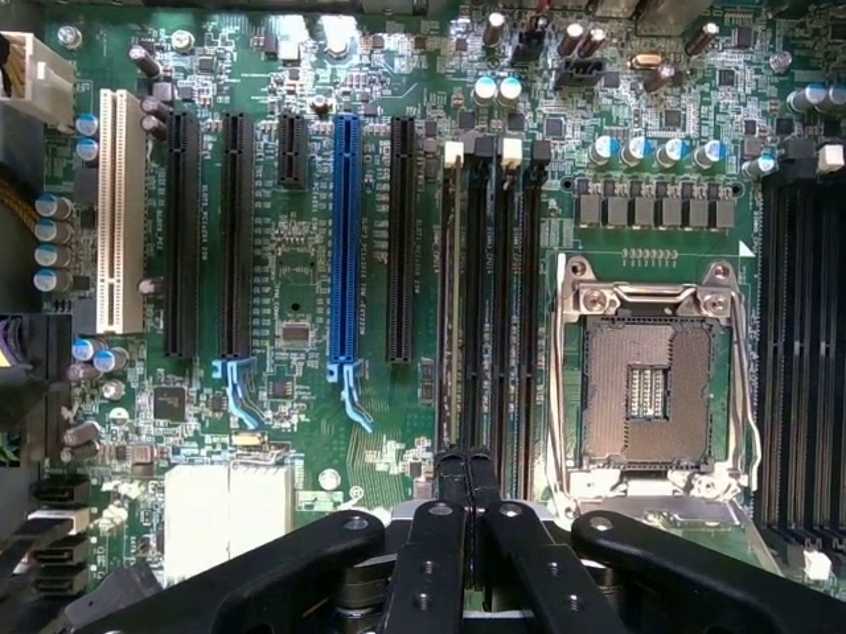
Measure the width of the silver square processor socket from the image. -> About 1.9 inches.
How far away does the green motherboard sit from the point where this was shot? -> About 7.8 inches.
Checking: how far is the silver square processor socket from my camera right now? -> About 7.8 inches.
